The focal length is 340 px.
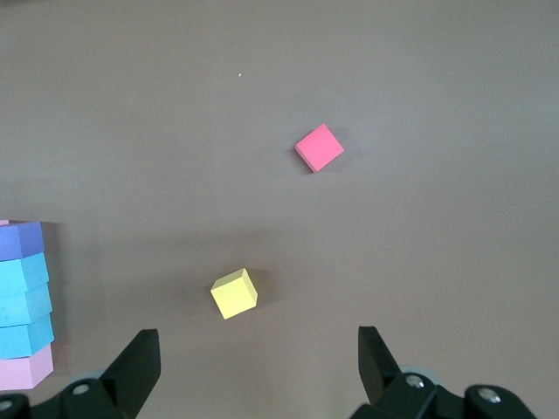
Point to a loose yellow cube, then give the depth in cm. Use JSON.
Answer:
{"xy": [233, 294], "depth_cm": 59.9}

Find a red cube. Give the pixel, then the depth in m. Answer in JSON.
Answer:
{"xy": [320, 147], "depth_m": 0.578}

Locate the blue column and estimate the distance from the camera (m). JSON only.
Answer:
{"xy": [24, 301], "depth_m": 0.598}

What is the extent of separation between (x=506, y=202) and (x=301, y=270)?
410 millimetres

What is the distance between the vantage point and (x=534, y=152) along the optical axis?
0.63 metres

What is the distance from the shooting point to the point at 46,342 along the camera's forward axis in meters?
0.65

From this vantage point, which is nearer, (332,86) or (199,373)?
(332,86)

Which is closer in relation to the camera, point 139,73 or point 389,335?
point 139,73

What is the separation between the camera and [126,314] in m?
0.66

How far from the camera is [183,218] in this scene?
2.116 feet

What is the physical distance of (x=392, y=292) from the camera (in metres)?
0.66

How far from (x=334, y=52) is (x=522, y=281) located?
569mm

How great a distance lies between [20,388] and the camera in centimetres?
61.5

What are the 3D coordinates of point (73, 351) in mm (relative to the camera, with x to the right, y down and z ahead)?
(-418, 283, 673)

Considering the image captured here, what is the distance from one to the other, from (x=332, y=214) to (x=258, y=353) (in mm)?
314

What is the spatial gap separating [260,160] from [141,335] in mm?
512

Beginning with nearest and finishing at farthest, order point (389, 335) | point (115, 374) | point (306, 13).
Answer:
point (115, 374), point (306, 13), point (389, 335)

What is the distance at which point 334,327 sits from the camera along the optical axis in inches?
26.17

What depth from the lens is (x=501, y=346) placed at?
666mm

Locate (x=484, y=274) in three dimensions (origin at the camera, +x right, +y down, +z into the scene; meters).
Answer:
(0.394, 0.124, 0.652)
